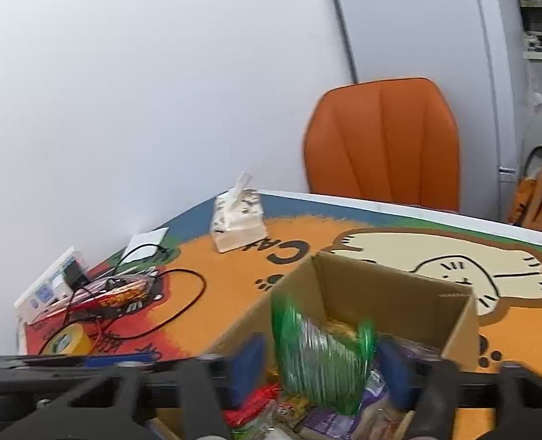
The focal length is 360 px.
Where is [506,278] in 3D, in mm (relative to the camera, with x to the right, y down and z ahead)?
(269, 64, 351)

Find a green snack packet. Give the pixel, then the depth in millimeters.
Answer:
(322, 361), 123 millimeters

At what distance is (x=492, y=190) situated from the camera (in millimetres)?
980

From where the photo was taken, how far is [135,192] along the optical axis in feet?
2.66

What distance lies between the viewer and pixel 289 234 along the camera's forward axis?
1.982 ft

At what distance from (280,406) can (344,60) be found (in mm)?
1162

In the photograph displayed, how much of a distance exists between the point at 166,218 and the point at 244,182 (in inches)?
13.37

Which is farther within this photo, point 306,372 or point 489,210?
point 489,210

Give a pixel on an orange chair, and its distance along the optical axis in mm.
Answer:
(383, 142), 1055 mm

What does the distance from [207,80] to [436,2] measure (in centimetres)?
67.8

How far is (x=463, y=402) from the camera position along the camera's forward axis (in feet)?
0.25

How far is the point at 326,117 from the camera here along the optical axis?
3.557 feet

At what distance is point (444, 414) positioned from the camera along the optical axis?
6.0 cm

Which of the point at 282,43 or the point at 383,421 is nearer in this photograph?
the point at 383,421

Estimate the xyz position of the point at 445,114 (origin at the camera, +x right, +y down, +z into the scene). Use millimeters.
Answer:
(472, -304, 896)

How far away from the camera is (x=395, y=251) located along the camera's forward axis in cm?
47.0

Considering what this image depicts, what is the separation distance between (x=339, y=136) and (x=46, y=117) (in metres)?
0.82

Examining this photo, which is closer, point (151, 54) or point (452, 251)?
point (452, 251)

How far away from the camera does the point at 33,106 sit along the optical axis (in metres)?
0.62
